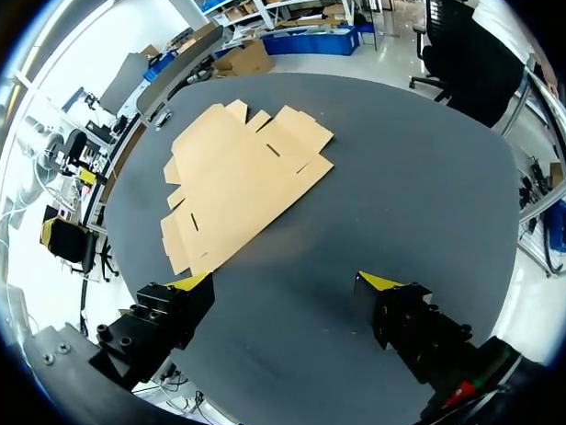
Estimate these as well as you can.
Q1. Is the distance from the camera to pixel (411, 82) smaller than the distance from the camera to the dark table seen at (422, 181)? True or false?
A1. false

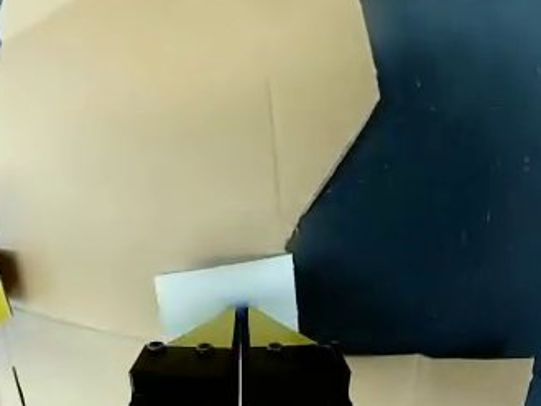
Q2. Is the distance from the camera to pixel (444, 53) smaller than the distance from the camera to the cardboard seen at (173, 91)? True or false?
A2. true

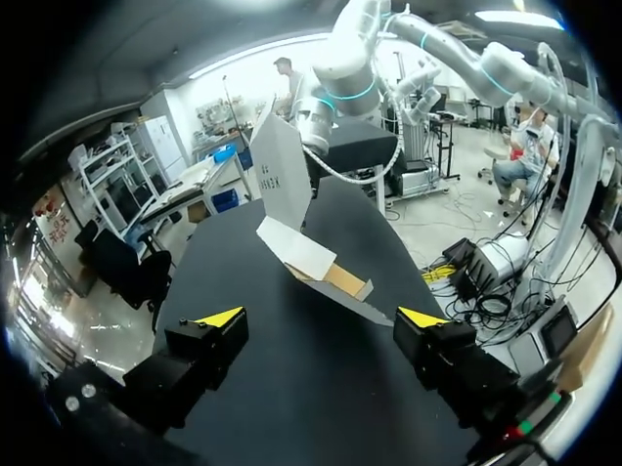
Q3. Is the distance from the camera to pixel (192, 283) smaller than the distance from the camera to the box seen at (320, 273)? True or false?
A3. false

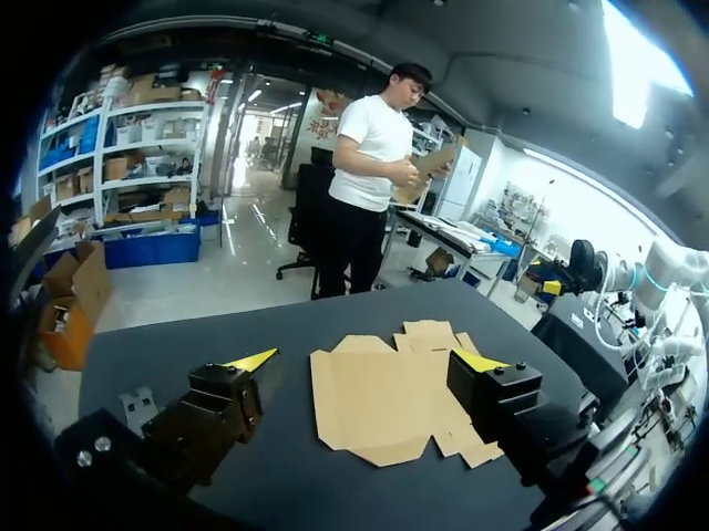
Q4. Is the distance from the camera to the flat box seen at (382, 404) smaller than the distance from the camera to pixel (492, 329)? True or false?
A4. true

